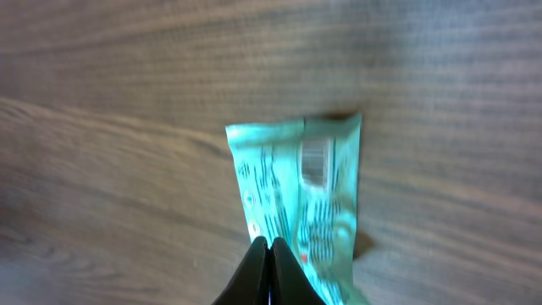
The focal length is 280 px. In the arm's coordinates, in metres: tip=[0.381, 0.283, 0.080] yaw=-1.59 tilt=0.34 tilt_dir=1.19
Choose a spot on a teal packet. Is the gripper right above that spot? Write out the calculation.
Teal packet: at (296, 156)
Spot straight below the gripper: (309, 172)
Gap right in the picture ≈ -0.009 m
Gap up in the picture ≈ 0.009 m
Picture right, in the arm's axes = (cos(yaw), sin(yaw)) = (cos(-1.59), sin(-1.59)) = (-0.019, -1.000)
Picture up, in the arm's axes = (-sin(yaw), cos(yaw)) = (1.000, -0.019)
Move = gap right × picture right + gap up × picture up = -0.009 × (-0.019, -1.000) + 0.009 × (1.000, -0.019) = (0.009, 0.009) m
Goal = tip + move = (0.381, 0.283) + (0.009, 0.009) = (0.390, 0.292) m
Distance to move = √(0.009² + 0.009²) = 0.013 m
Lined up (within 0.02 m)? 0.013 < 0.02, so yes
